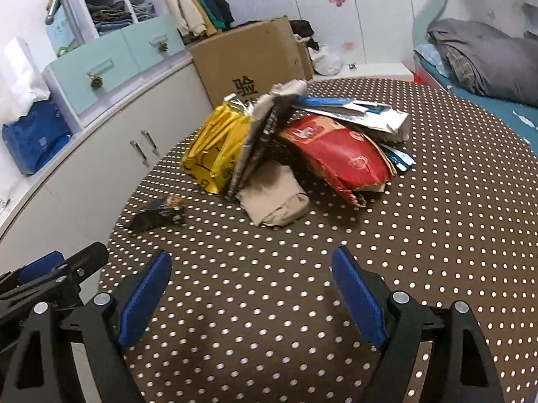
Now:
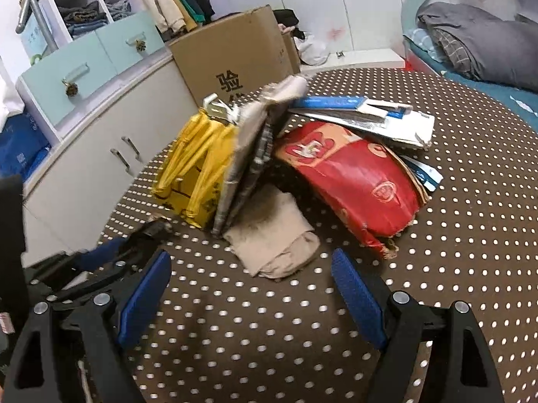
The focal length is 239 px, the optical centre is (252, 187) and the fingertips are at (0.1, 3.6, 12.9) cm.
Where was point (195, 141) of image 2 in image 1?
[219, 125]
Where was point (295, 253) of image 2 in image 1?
[290, 206]
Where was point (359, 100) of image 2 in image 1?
[347, 99]
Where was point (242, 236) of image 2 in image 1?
[250, 194]
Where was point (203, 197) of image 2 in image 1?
[223, 164]
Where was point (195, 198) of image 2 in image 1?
[217, 164]
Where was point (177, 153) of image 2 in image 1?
[204, 133]
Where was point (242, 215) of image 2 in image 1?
[251, 180]
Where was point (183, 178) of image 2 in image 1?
[207, 151]
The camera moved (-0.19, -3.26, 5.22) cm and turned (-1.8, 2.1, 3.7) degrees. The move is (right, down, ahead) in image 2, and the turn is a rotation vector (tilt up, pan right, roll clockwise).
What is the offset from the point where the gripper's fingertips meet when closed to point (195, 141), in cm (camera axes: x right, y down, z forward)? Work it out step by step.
Same point in image 1: (219, 125)
Lens distortion: small
With the camera's turn undone = (219, 125) rotated by (1.8, -2.1, -3.7) degrees = (205, 119)
Disparity in y = 119 - 141 = -22 px
Pixels from centre = 119 - 187 = -68 px
Depth = (focal length * move down - pixels from centre * move ahead) / disparity = (239 * (-3.26) - (-68) * 5.22) / (-22) = (-779.14 - (-354.96)) / (-22) = -424.18 / (-22) = 19.3 cm
Right of the camera: about -4.7 cm
Down from the camera: about -3.9 cm
From the fingertips = (right, down, depth) - fingertips = (-4.7, -3.9, 19.3) - (0.1, 3.6, 12.9) = (-4.8, -7.5, 6.4) cm
Is that point where the fingertips would close? no
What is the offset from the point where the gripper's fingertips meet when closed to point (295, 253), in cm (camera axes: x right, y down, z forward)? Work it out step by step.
Same point in image 1: (290, 206)
Lens distortion: small
With the camera's turn undone = (290, 206) rotated by (1.8, -2.1, -3.7) degrees = (282, 196)
Disparity in y = 196 - 253 = -57 px
Pixels from centre = 196 - 187 = 9 px
Depth = (focal length * move down - pixels from centre * move ahead) / disparity = (239 * (-3.26) - 9 * 5.22) / (-57) = (-779.14 - 46.98) / (-57) = -826.12 / (-57) = 14.5 cm
Right of the camera: about 2.8 cm
Down from the camera: about 4.2 cm
From the fingertips = (right, down, depth) - fingertips = (2.8, 4.2, 14.5) - (0.1, 3.6, 12.9) = (2.7, 0.6, 1.6) cm
Is that point where the fingertips would close? maybe
